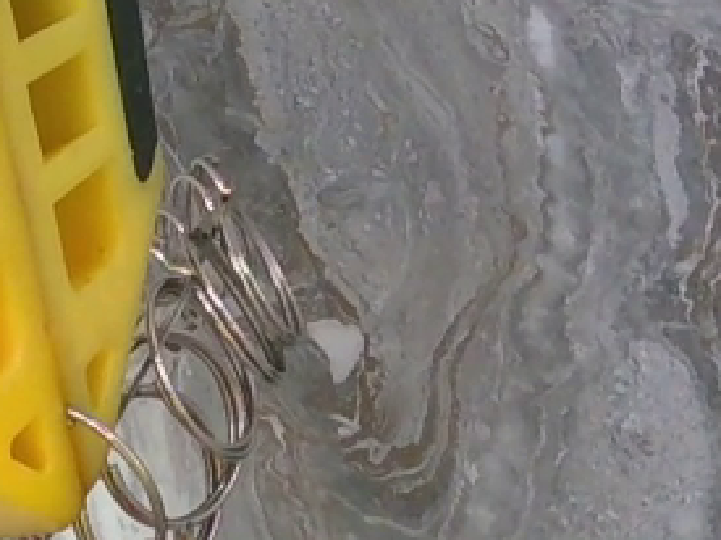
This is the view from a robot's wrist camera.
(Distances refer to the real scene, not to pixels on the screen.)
A straight line from the point at (604, 276) to the point at (263, 221) would be 13 cm long.
The segment joining the point at (546, 431) and the point at (121, 284) has a length of 27 cm.
The additional distance from the camera to the point at (470, 384), beyond the point at (129, 116), is 25 cm.
The scene depth at the point at (604, 276) is 39 cm.
In the real scene, the point at (470, 384) and the point at (200, 454) are separated by 10 cm, point to point.
